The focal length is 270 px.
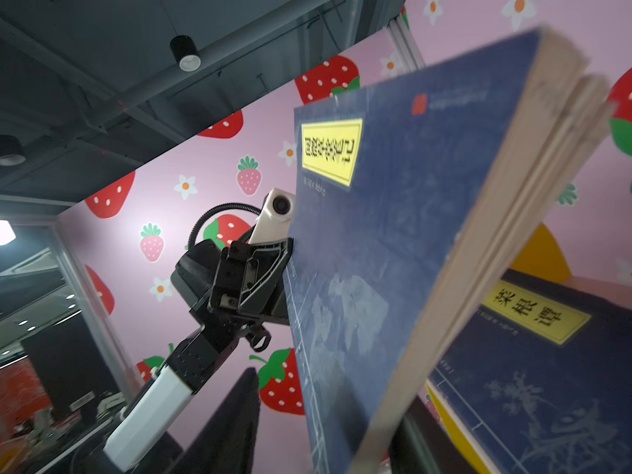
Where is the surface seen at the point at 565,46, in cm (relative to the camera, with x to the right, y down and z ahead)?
(3.8, -2.7, 3.9)

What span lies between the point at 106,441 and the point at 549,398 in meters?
0.54

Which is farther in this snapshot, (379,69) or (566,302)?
(379,69)

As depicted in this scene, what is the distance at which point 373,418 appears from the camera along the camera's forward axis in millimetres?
70

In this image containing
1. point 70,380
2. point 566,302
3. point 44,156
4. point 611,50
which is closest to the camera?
point 566,302

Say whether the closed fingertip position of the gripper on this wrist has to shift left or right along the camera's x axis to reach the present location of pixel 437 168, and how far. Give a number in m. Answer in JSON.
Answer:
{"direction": "right", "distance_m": 0.026}

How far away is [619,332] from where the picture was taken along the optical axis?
0.555 feet

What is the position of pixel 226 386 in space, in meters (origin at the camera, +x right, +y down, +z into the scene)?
(-0.239, 0.376, 0.729)

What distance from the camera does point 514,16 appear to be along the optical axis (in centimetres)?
42.0

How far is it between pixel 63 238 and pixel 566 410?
3.251 ft

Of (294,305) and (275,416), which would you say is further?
(275,416)

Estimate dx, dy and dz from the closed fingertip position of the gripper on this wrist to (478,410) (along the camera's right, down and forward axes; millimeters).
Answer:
(115, 67, 94)

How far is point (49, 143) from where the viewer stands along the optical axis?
2.26m

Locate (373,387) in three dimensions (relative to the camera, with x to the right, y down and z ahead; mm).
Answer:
(16, 38, 72)

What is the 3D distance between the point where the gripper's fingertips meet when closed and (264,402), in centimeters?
74.8

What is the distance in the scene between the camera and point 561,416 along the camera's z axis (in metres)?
0.15

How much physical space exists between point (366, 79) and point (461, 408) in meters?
0.72

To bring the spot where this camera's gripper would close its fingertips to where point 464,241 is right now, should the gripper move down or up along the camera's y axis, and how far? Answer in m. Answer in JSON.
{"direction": "up", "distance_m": 0.048}

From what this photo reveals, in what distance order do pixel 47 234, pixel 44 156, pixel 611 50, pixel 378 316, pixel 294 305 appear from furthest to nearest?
pixel 44 156 → pixel 47 234 → pixel 611 50 → pixel 294 305 → pixel 378 316

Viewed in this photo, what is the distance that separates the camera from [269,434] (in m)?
0.73

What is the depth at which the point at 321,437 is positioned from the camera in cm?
9.7

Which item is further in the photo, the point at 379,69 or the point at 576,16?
the point at 379,69

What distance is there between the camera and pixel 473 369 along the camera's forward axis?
217mm

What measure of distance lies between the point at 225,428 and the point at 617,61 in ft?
1.80

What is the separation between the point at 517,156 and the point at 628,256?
60.8 cm

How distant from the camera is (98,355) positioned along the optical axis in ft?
2.67

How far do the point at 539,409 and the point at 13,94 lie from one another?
10.730 ft
